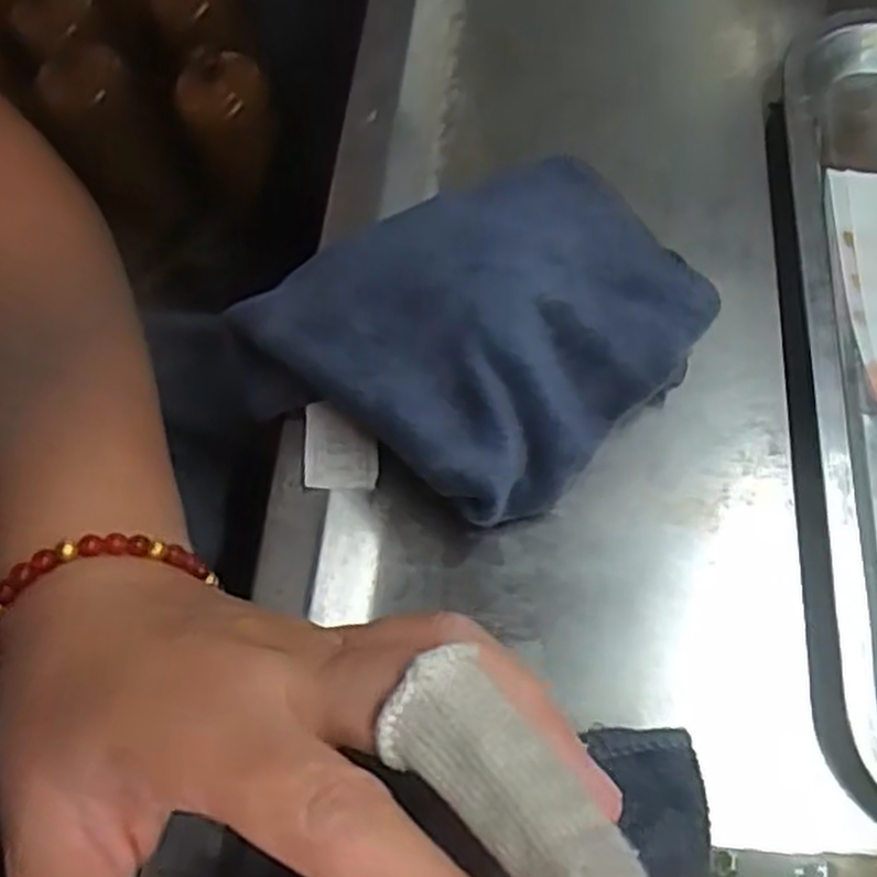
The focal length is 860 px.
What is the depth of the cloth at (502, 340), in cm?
32.9
